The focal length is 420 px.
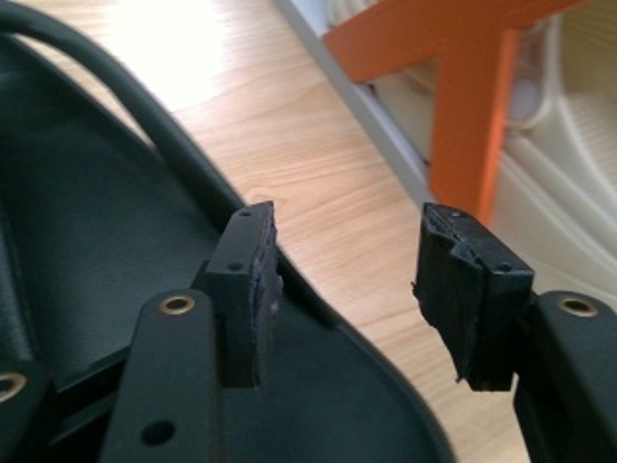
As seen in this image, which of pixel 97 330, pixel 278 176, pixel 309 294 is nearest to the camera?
pixel 97 330

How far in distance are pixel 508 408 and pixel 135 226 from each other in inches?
6.55

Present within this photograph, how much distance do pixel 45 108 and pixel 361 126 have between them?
0.150m

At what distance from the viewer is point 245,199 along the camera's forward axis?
18.4 cm

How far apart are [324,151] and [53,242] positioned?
4.95 inches

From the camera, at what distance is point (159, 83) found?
0.205m

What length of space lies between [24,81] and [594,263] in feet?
0.792

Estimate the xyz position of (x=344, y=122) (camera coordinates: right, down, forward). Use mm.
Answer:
(19, -59, 225)

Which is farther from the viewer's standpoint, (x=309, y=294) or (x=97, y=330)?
(x=309, y=294)

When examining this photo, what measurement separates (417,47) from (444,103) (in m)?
0.028

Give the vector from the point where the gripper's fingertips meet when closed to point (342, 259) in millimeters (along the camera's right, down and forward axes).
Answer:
(5, 10, 71)

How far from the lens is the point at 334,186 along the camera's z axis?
0.662 ft

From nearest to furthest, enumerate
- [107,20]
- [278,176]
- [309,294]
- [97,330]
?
1. [97,330]
2. [309,294]
3. [278,176]
4. [107,20]

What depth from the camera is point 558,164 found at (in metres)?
0.156

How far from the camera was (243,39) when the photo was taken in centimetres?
23.7

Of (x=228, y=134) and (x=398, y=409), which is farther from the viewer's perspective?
(x=228, y=134)

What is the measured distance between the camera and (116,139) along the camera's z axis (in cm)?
18.2

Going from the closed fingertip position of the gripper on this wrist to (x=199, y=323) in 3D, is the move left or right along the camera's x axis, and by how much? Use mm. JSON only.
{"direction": "left", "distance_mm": 27}

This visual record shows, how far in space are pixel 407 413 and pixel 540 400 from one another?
9.3 cm

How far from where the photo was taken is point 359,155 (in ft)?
0.710

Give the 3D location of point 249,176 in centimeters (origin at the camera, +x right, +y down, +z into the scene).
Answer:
(-2.7, -2.5, 19.1)

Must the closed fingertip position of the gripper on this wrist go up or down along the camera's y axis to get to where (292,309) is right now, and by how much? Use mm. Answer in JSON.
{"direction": "down", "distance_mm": 29}

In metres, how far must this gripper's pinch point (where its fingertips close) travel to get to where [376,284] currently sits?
0.075

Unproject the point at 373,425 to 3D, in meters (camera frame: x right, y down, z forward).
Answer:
(0.023, 0.069, 0.148)

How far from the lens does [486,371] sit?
81mm

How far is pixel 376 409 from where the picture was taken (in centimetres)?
15.1

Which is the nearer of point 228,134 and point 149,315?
point 149,315
